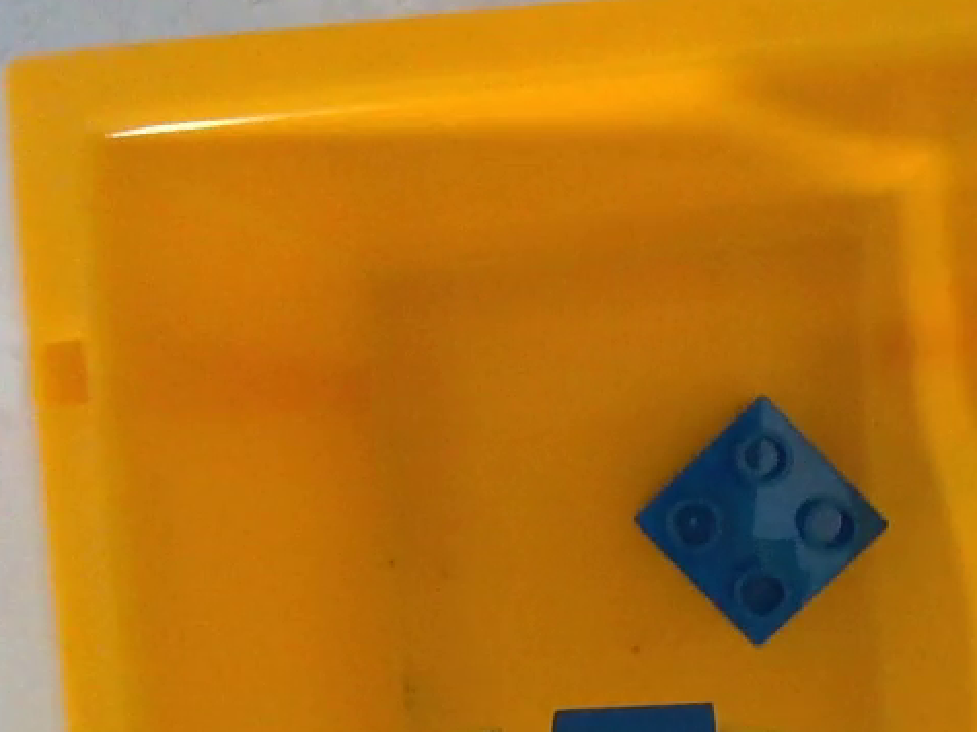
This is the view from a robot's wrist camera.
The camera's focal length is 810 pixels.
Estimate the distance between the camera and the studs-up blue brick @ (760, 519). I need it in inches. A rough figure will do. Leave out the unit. 5
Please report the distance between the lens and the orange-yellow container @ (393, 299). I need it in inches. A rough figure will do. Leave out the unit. 6
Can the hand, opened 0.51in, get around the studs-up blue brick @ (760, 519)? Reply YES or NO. NO
